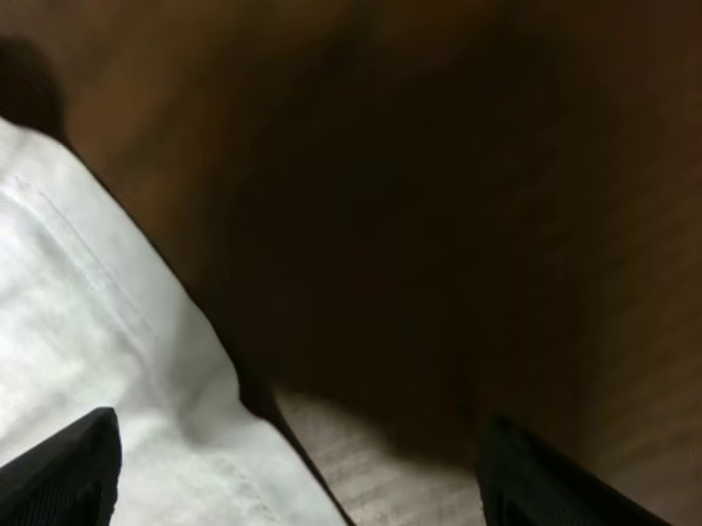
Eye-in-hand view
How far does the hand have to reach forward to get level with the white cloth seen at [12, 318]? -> approximately 0.042 m
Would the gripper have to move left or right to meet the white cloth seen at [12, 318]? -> left
